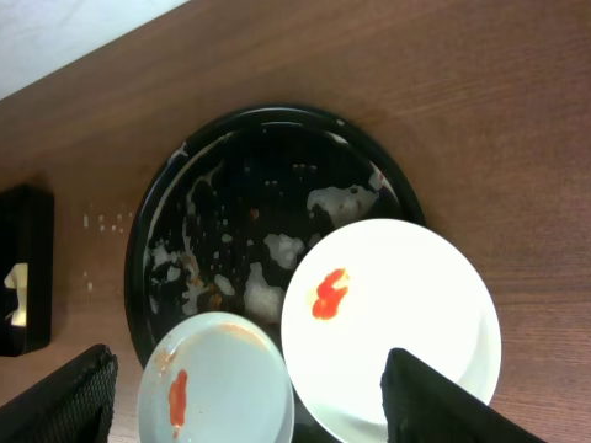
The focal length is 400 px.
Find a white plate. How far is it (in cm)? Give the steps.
Position in the image: (415, 308)
Endpoints: (287, 362), (486, 288)
Size in the image = √((486 - 287)² + (362 - 288)²) = 212 px
True size ≈ 18.0 cm
Distance from the camera = focal length · true size / size in the image = 400 · 18.0 / 212 = 34.0 cm
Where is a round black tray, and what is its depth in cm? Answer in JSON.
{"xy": [276, 151], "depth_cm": 44.2}
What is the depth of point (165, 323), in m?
0.492
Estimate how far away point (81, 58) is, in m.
0.683
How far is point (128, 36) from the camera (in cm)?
62.2
